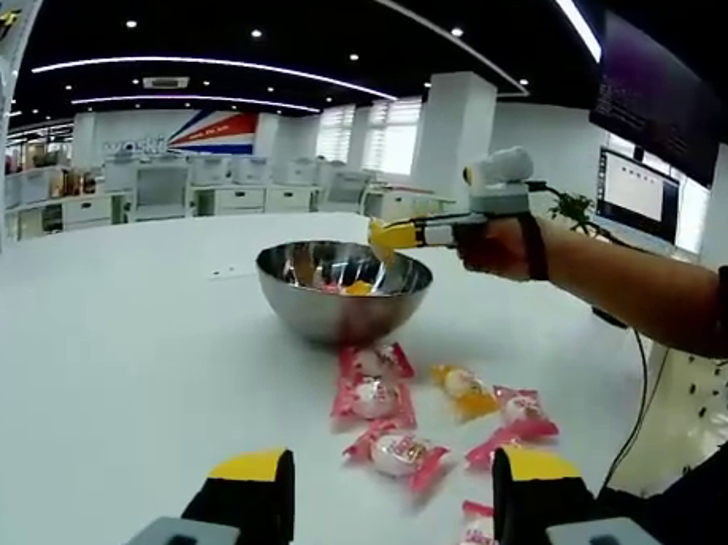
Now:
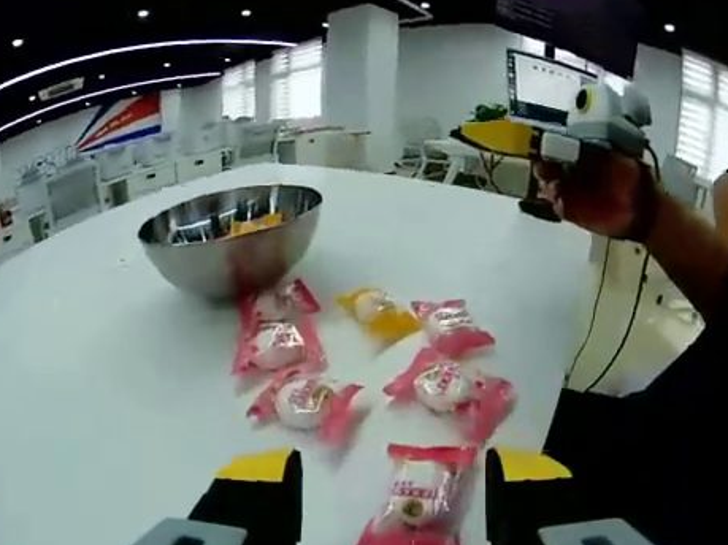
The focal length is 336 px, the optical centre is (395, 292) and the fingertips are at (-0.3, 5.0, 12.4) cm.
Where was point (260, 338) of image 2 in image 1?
[362, 389]
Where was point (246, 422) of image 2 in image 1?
[340, 459]
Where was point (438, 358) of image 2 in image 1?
[512, 438]
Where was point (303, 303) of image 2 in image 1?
[400, 366]
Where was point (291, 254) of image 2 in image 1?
[396, 321]
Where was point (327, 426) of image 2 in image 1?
[416, 478]
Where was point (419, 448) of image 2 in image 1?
[490, 507]
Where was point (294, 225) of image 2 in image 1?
[407, 299]
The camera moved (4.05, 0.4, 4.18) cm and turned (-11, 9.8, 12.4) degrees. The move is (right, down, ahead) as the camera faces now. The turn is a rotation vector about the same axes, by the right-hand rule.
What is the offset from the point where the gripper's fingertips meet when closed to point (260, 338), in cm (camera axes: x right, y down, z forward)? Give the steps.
Same point in image 1: (362, 389)
Lens distortion: too large to triangulate
Estimated depth ≈ 23.7 cm
Right of the camera ≈ -10.1 cm
Down from the camera ≈ 3.4 cm
Offset = (right, down, depth) − fingertips = (-10.1, 3.4, 23.7) − (-0.3, 5.0, 12.4) = (-9.8, -1.6, 11.3) cm
Between the fingers? no
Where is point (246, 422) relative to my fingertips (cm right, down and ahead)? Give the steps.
Same point in image 1: (340, 459)
Lens distortion: too large to triangulate
Estimated depth ≈ 19.2 cm
Right of the camera ≈ -9.7 cm
Down from the camera ≈ 8.5 cm
Offset = (right, down, depth) − fingertips = (-9.7, 8.5, 19.2) − (-0.3, 5.0, 12.4) = (-9.4, 3.5, 6.8) cm
Between the fingers? no
